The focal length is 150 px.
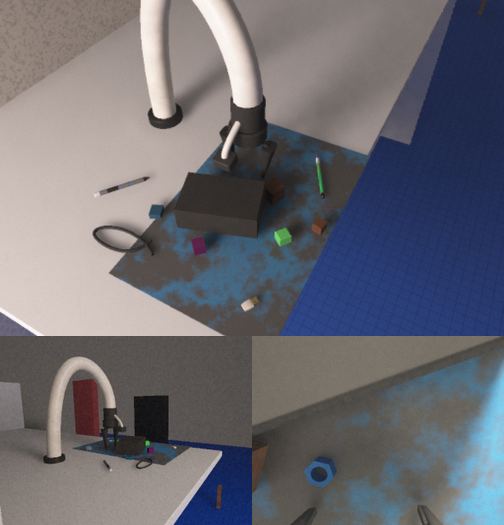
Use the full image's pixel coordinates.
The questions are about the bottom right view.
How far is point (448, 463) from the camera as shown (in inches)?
4.11

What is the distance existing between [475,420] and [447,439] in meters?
0.022

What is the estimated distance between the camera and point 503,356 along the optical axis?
0.091 metres

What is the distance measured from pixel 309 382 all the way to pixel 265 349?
0.011 meters

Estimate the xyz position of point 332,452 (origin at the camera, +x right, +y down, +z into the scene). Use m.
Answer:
(-0.030, 0.014, 0.100)

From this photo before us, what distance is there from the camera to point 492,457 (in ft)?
0.342

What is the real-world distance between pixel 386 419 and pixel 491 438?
0.235ft

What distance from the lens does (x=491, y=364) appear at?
0.091 meters

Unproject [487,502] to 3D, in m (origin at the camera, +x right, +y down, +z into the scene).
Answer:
(0.080, 0.053, 0.112)

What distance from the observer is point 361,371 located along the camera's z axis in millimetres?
35

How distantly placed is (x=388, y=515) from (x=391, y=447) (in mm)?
52

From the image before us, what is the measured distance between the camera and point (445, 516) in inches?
4.46

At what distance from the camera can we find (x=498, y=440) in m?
0.102

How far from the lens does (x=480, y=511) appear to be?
11.3 cm
